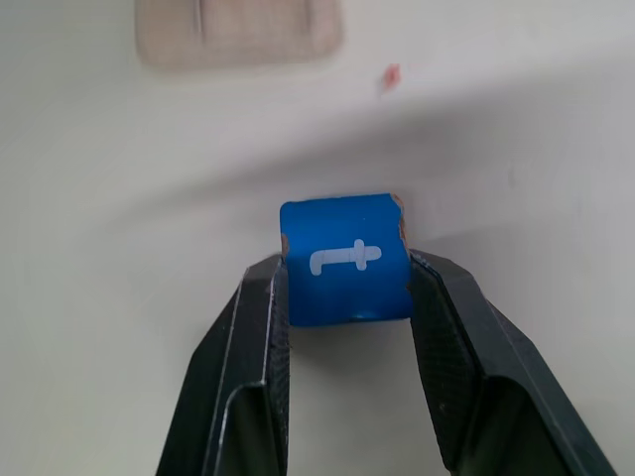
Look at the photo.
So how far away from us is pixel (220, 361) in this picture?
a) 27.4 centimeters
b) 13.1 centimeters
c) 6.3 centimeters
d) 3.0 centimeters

c)

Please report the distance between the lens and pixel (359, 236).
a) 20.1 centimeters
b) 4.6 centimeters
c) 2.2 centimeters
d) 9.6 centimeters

d)

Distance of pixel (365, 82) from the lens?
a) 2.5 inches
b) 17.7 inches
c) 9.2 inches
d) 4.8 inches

d)

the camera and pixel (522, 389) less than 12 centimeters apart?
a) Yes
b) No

a)

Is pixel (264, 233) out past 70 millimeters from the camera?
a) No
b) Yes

b)

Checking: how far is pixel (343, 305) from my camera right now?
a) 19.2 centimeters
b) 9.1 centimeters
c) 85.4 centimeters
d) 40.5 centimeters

b)

